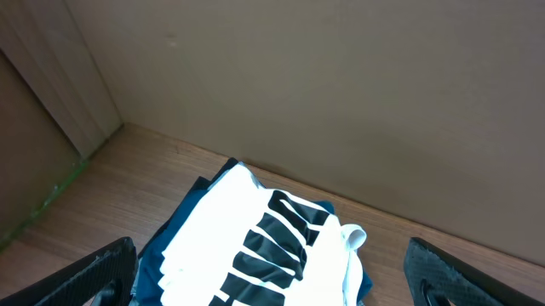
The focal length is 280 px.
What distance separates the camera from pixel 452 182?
404 mm

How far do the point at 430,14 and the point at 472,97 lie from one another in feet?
0.355

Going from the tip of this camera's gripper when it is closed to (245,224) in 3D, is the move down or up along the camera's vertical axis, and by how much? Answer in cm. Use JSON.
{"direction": "down", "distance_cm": 5.2}

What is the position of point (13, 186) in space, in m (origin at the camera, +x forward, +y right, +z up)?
(0.442, -0.419, -0.053)

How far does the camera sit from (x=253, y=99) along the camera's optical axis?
1.363ft

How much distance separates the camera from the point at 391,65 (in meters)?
0.300

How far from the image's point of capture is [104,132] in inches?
22.58

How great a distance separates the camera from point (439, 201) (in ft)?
1.462

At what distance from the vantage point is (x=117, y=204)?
0.494 m

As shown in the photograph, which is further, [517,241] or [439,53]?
[517,241]

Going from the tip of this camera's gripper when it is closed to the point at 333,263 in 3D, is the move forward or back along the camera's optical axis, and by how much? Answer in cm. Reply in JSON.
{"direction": "forward", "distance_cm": 22.1}

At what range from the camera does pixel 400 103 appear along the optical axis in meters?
0.333

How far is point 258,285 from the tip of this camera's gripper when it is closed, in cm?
23.5

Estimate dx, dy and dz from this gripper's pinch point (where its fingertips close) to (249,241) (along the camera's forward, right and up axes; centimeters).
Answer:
(23.0, -2.6, -7.0)

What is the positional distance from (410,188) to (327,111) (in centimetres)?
19.7

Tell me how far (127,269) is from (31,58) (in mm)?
479

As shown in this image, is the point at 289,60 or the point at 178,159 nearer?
the point at 289,60

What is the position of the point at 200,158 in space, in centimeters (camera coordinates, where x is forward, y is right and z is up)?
(56.5, -14.8, -1.0)

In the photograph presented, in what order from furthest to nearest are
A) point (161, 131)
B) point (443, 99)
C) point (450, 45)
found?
point (161, 131), point (443, 99), point (450, 45)

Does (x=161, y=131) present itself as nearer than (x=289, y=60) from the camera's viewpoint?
No

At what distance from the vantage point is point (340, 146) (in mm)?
427

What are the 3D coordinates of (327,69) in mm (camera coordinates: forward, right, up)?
(332, 65, 102)

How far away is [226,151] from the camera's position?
553mm

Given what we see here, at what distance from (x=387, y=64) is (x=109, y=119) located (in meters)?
0.541

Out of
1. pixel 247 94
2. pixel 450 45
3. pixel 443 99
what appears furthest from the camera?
pixel 247 94

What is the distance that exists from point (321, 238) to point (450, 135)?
0.206 metres

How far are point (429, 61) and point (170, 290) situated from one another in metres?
0.383
